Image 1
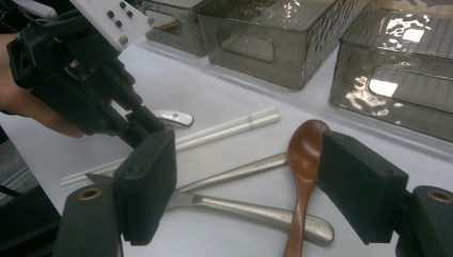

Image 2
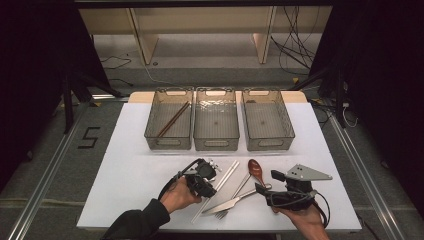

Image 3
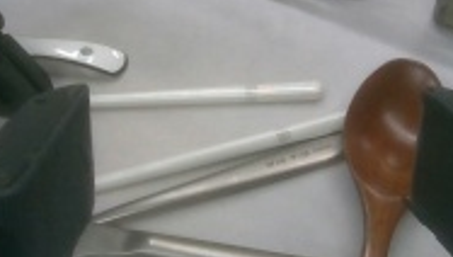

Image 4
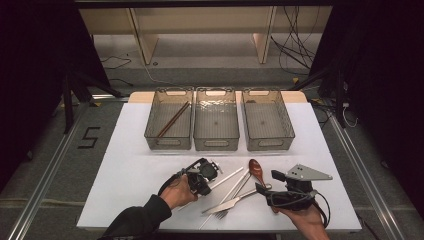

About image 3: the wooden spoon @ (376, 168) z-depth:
20.5 centimetres
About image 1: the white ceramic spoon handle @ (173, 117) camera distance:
27.2 centimetres
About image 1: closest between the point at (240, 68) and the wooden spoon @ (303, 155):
the wooden spoon @ (303, 155)
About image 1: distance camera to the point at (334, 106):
25.8 centimetres
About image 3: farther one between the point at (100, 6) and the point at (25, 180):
the point at (100, 6)
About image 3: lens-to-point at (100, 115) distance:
25.6 centimetres
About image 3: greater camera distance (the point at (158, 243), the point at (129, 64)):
the point at (129, 64)
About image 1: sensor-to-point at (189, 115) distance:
27.6 centimetres
